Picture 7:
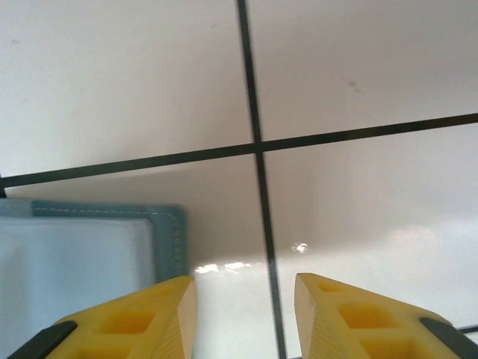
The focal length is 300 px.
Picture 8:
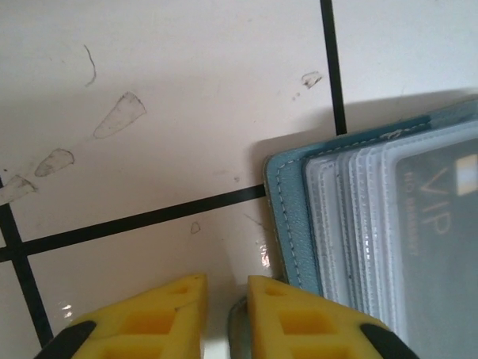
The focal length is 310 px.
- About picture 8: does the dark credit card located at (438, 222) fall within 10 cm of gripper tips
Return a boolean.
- true
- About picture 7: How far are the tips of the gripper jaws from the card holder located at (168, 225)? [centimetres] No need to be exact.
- 4 cm
